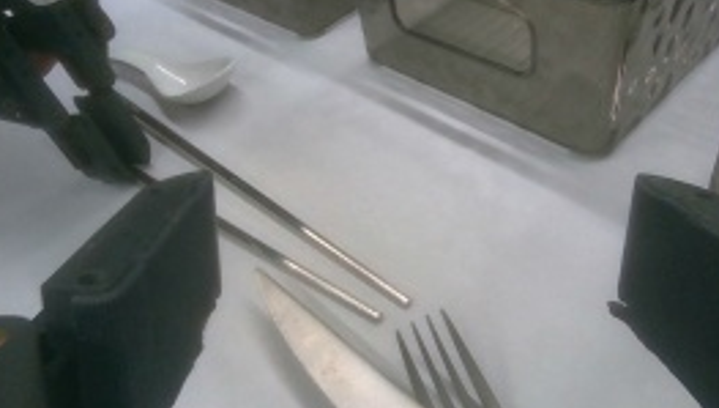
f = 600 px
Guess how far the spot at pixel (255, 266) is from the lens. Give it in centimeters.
The camera is 24.5 centimeters from the spot at pixel (255, 266).
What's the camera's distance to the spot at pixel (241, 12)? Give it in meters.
About 0.405 meters from the camera.
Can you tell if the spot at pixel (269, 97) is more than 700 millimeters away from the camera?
No.
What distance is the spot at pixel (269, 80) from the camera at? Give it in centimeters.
Maybe 34.1 centimeters.
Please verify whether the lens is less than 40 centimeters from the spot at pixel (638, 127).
Yes.
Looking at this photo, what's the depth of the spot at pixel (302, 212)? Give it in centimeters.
Roughly 26.3 centimeters.
